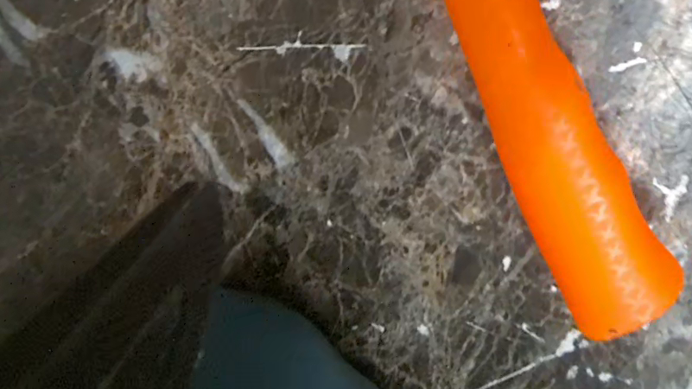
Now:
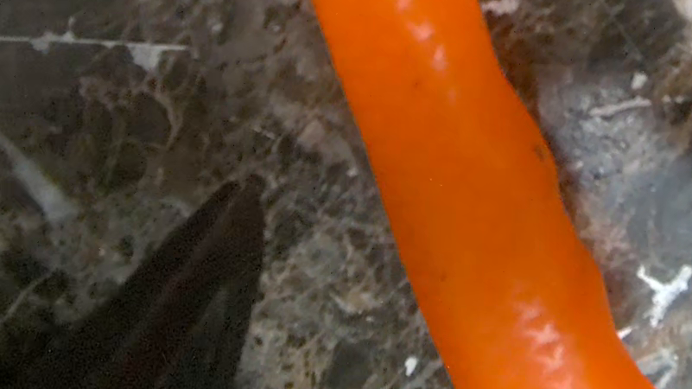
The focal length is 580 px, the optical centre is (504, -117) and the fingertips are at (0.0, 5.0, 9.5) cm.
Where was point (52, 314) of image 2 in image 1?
[274, 237]
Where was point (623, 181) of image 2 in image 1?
[635, 115]
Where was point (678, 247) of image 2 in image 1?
[676, 161]
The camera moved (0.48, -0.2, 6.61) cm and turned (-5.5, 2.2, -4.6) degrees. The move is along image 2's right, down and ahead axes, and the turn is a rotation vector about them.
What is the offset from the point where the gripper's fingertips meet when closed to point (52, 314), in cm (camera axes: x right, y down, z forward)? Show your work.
Match in image 1: (274, 237)
Lens distortion: small
Without the rotation = (274, 237) rotated by (5.5, -2.2, 4.6) degrees = (235, 150)
Parallax in x = 235 - 52 = 183 px
Pixels from centre = 235 - 504 = -269 px
Depth = (focal length * move right - pixels from centre * move ahead) / parallax = (580 * 0.48 - (-269) * 6.61) / 183 = (278.4 - (-1778.09)) / 183 = 2056.49 / 183 = 11.2 cm
Right of the camera ≈ -8.7 cm
Down from the camera ≈ 7.8 cm
Offset = (right, down, depth) - fingertips = (-8.7, 7.8, 11.2) - (0.0, 5.0, 9.5) = (-8.7, 2.8, 1.7) cm
Between the fingers? no
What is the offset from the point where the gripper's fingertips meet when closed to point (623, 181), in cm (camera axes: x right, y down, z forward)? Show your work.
Match in image 1: (635, 115)
Lens distortion: small
Without the rotation = (635, 115) rotated by (5.5, -2.2, 4.6) degrees = (592, 60)
Parallax in y = 60 - 181 = -121 px
Pixels from centre = 60 - (-117) = 177 px
Depth = (focal length * move down - pixels from centre * move ahead) / parallax = (580 * (-0.2) - 177 * 6.61) / (-121) = (-116 - 1169.97) / (-121) = -1285.97 / (-121) = 10.6 cm
Right of the camera ≈ 2.2 cm
Down from the camera ≈ 5.2 cm
Offset = (right, down, depth) - fingertips = (2.2, 5.2, 10.6) - (0.0, 5.0, 9.5) = (2.2, 0.2, 1.1) cm
Between the fingers? maybe
